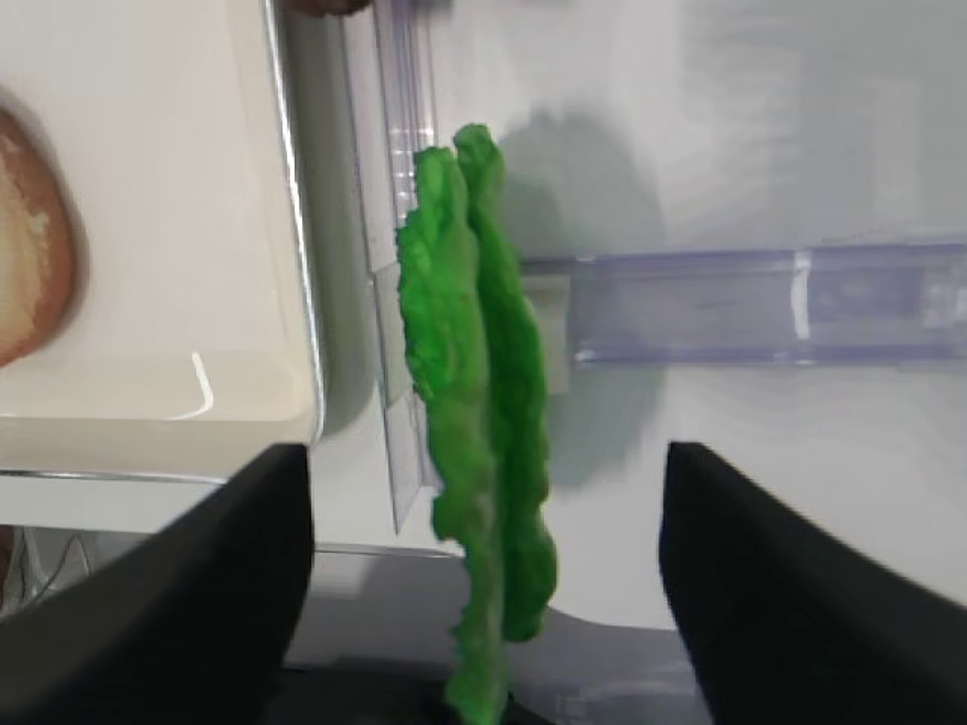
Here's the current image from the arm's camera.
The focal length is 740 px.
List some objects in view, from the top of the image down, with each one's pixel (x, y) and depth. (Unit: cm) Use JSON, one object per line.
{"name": "brown bread bun", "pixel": [37, 257], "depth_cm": 23.2}
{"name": "white tray", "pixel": [189, 342], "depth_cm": 25.1}

